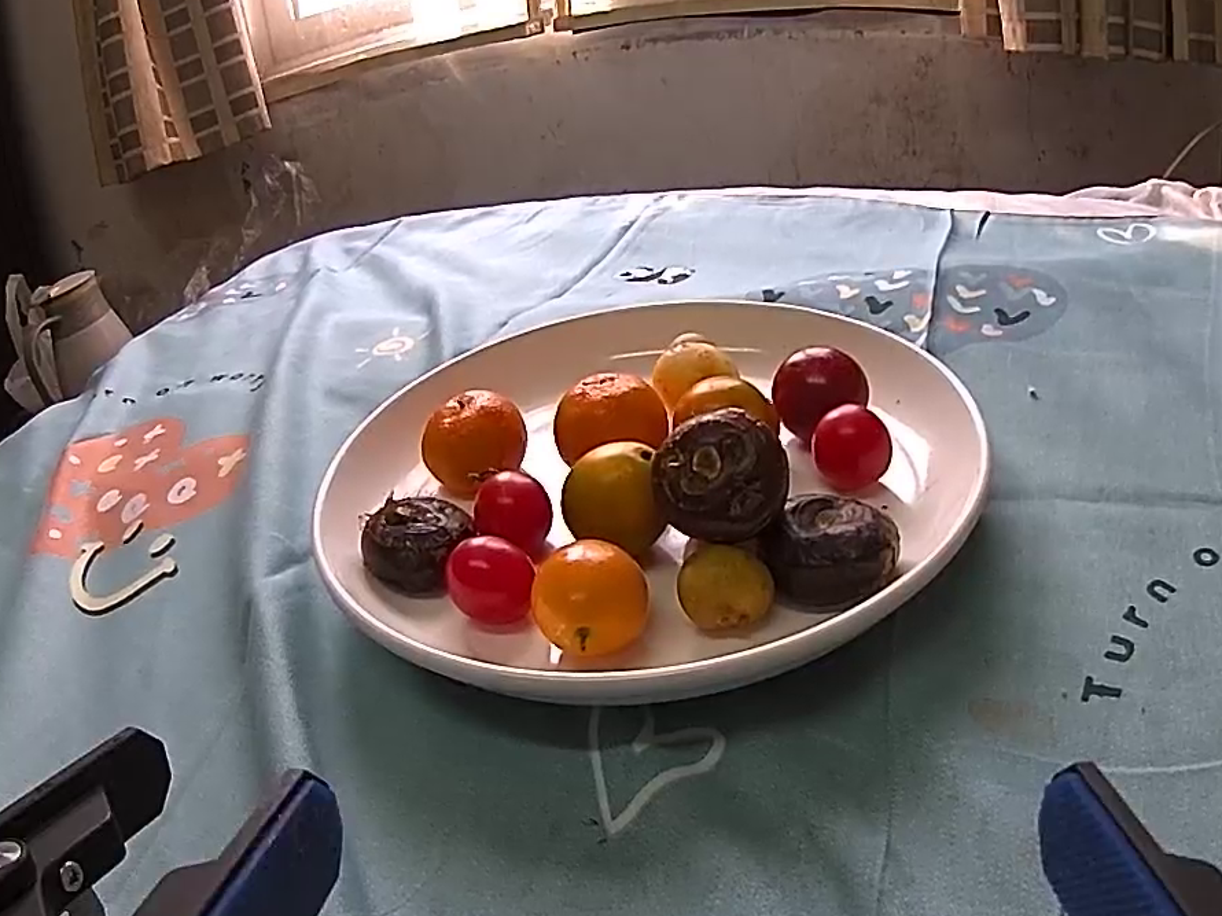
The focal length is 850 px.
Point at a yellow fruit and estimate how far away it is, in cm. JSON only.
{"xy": [611, 503], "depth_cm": 27.7}
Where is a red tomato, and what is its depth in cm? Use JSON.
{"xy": [489, 577], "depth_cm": 26.7}
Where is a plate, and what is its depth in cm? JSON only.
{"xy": [581, 342], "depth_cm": 40.7}
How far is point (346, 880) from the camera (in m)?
0.207
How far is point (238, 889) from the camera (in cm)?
7.7
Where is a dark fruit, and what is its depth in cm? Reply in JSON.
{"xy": [718, 473], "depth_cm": 25.8}
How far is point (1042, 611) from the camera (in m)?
0.255
